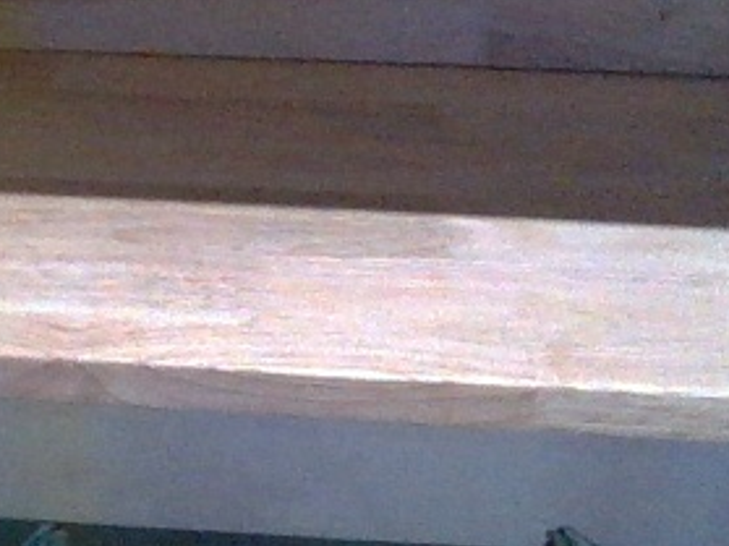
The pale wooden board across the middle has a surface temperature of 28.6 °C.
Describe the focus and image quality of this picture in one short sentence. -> The picture is soft and grainy, with little fine detail.
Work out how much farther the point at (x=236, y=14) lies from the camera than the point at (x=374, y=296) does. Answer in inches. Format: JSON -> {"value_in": 7.4}
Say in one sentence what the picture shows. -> It shows a close view of a brightly lit, pale wooden board with darker wood surfaces above it and a plain grey strip below it.
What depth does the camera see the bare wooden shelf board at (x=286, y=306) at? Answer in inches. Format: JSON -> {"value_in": 12.7}
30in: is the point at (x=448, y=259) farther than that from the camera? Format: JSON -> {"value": false}
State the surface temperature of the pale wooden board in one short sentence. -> The board's surface temperature is 28.6 °C.
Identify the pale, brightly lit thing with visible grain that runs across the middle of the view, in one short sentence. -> It is a wooden board, possibly a shelf or step.
